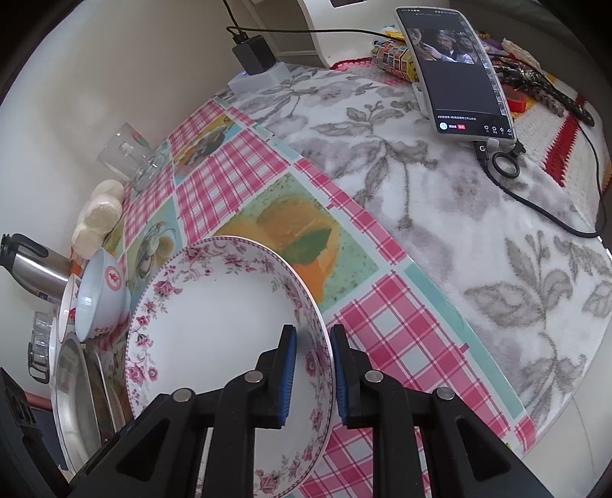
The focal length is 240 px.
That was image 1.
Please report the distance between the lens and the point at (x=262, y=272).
13.9 cm.
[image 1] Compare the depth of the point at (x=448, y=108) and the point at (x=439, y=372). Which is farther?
The point at (x=448, y=108).
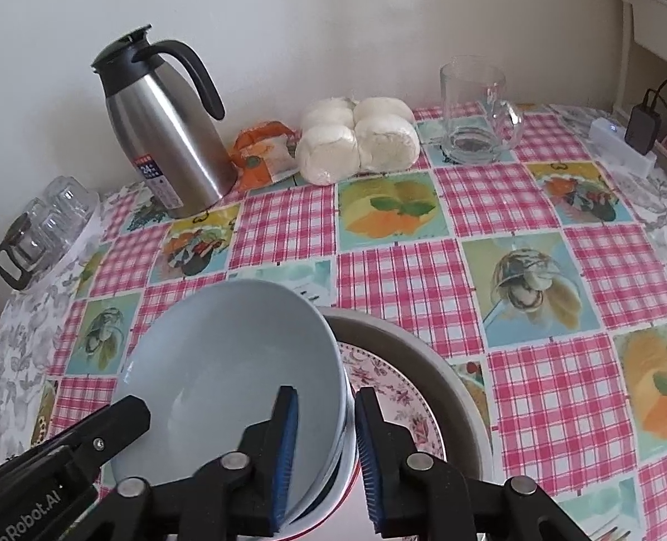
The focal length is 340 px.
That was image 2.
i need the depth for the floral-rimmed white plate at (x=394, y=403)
20.3 cm.
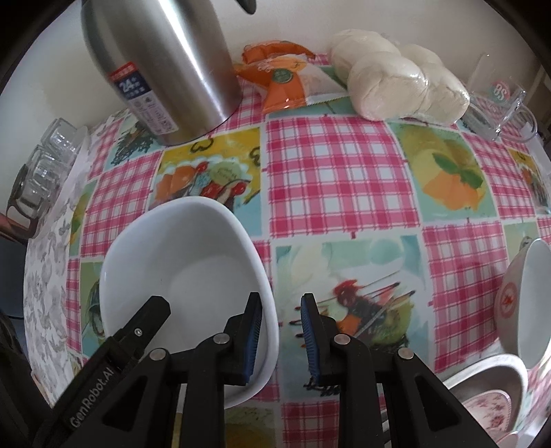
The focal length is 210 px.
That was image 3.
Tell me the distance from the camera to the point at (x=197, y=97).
15.4 cm.
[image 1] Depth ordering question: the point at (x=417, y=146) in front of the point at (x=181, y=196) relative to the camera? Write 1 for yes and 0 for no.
1
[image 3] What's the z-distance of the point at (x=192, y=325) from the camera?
14.2 cm.
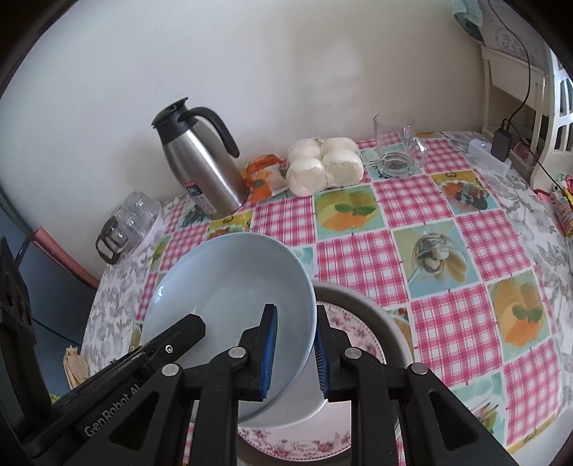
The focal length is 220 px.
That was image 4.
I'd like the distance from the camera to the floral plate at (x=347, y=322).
22.3 cm.
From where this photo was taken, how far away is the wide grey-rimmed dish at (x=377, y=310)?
20.9 cm.
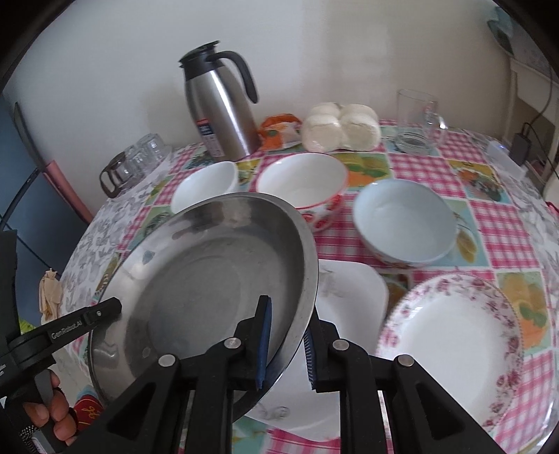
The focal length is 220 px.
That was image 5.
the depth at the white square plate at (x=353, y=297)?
18.3 cm.
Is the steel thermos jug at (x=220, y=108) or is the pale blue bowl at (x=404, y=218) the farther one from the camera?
The steel thermos jug.
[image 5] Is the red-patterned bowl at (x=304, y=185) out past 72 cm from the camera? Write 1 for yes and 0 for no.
0
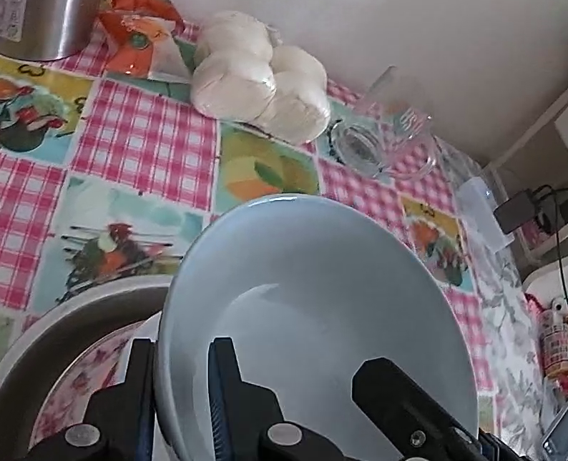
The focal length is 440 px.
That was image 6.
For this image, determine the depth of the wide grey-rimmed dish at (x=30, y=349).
17.6 cm.
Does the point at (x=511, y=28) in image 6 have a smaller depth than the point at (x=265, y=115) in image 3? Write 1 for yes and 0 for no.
0
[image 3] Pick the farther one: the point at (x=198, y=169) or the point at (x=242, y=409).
The point at (x=198, y=169).
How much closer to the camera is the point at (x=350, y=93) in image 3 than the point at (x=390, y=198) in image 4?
19.7 cm.
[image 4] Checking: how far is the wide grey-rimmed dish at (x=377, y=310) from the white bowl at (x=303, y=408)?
12.8 cm.
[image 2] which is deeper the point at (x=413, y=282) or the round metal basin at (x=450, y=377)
The point at (x=413, y=282).
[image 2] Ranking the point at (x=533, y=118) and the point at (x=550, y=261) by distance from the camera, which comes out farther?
The point at (x=533, y=118).
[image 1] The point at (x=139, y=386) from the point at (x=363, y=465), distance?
17.6 cm.
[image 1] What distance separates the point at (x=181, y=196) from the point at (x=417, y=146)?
25.6 cm.
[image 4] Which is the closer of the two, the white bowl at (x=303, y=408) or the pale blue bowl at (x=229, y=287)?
The white bowl.
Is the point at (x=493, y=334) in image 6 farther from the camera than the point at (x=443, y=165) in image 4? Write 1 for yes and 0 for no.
1
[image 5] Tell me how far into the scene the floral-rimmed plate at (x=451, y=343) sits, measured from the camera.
13.3 cm.
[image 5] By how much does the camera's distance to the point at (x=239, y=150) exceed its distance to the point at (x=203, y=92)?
9.6 cm.
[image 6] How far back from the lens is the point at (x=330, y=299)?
16.2 cm.
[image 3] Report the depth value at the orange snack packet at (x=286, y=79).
15.2 cm.
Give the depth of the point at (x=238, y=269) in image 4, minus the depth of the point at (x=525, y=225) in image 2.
-16.1 cm.
